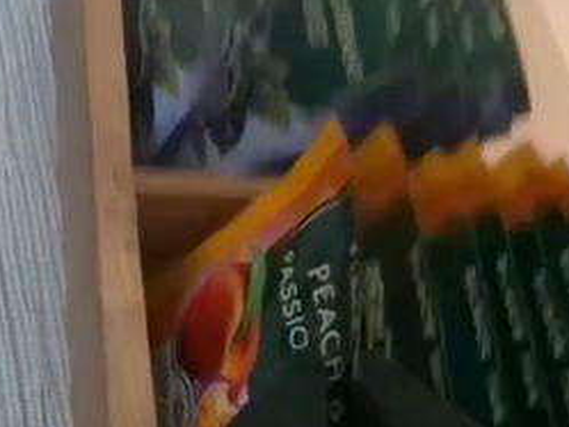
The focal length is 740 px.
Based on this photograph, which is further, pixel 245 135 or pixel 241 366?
pixel 245 135

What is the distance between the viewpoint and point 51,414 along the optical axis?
0.15 metres

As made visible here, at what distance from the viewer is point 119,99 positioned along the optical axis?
0.13 metres

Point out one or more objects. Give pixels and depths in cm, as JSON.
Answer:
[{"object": "wooden box", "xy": [103, 323], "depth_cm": 11.8}, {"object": "orange sachet", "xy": [209, 359], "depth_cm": 11.8}]

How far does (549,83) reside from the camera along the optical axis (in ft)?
0.86

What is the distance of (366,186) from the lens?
0.418 ft

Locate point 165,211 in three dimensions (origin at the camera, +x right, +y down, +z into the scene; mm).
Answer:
(-22, 0, 134)

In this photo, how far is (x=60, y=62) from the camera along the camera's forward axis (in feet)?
0.58

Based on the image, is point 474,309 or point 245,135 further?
point 245,135

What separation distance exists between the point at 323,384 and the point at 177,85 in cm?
6.7

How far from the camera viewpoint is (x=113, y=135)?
131mm

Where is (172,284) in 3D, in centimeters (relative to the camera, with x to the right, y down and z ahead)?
(-2.1, 1.3, 13.5)

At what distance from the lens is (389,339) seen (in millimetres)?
116

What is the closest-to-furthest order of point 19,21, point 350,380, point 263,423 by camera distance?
point 263,423, point 350,380, point 19,21

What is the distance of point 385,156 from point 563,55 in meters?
0.17

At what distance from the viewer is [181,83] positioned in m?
0.14

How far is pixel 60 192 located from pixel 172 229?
0.05 m

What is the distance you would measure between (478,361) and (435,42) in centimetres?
6.5
